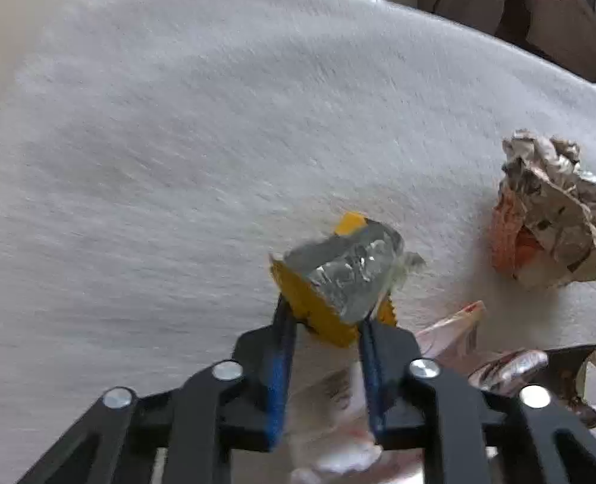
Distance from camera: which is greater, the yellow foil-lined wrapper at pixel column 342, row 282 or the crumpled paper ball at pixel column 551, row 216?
the crumpled paper ball
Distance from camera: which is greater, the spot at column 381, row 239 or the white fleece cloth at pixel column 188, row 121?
the white fleece cloth at pixel column 188, row 121
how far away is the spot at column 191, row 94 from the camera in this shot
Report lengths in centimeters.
16.4cm
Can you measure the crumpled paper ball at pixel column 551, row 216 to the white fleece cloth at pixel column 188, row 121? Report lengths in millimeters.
169mm
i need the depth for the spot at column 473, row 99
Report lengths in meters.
0.199m
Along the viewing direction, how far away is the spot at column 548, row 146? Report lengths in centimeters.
13.2cm
